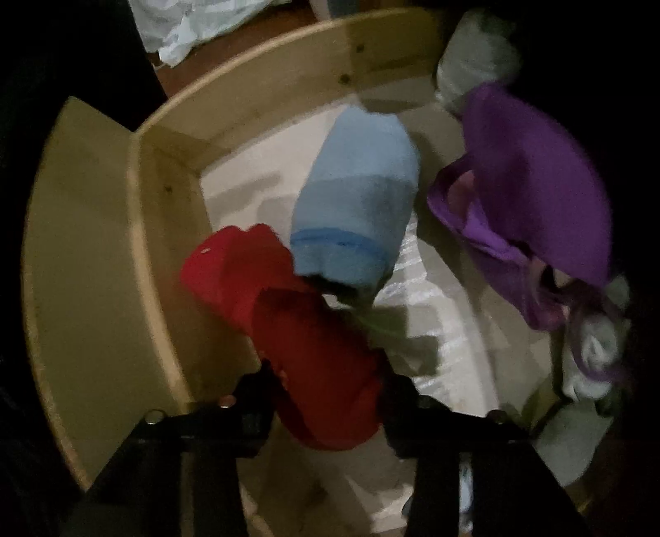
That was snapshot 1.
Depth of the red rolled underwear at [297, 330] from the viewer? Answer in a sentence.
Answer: The z-distance from the camera to the red rolled underwear at [297, 330] is 10.2 centimetres.
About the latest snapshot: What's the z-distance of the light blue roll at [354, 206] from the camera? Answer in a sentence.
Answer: Relative to the camera, the light blue roll at [354, 206] sits at a depth of 11.4 centimetres.
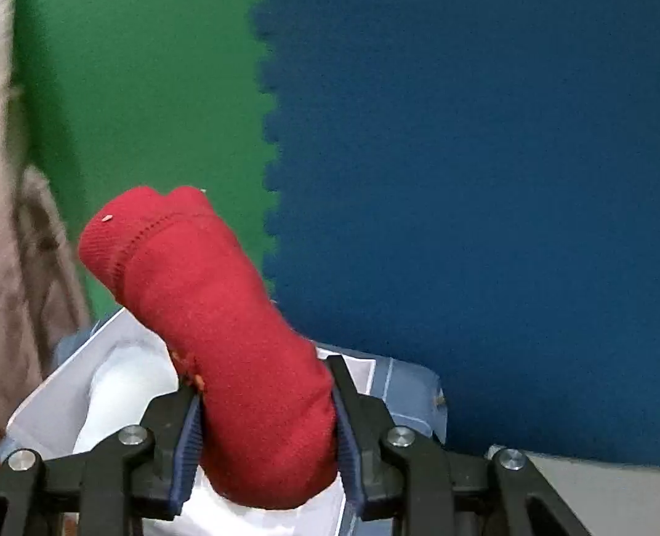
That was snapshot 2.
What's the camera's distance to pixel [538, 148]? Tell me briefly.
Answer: Pixel [538, 148] lies at roughly 38.5 centimetres from the camera.
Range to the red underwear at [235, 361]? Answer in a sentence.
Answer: Along the camera's viewing axis, the red underwear at [235, 361] is 9.2 centimetres out.
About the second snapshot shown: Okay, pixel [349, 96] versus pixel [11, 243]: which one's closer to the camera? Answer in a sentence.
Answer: Comparing pixel [349, 96] with pixel [11, 243], the nearer to the camera is pixel [349, 96].
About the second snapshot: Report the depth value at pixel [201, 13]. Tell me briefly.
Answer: The distance from the camera to pixel [201, 13] is 41.5 centimetres.
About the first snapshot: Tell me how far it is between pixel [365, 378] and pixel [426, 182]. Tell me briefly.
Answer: From pixel [365, 378] to pixel [426, 182] it is 13.6 centimetres.
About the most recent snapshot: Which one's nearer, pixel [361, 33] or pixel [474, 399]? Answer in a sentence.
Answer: Weighing pixel [361, 33] against pixel [474, 399] for camera distance, the nearer is pixel [361, 33].
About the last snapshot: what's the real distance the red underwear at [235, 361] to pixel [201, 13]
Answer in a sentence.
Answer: The red underwear at [235, 361] and pixel [201, 13] sit about 51.7 centimetres from each other.
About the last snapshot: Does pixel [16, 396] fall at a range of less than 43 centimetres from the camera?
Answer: no
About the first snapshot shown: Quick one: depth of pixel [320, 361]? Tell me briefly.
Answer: In camera coordinates, pixel [320, 361] has a depth of 9.8 centimetres.
